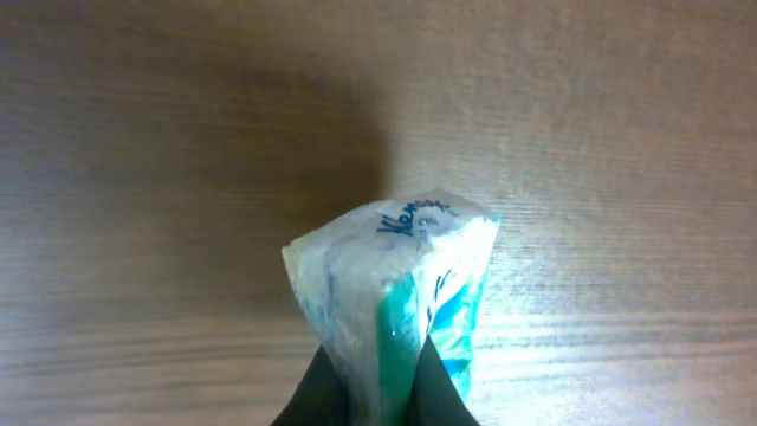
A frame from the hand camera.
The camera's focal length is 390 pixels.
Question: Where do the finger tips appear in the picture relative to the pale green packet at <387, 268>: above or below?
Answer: below

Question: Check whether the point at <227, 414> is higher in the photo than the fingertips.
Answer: no

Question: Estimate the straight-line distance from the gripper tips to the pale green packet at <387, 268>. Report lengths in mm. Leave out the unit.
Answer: 37

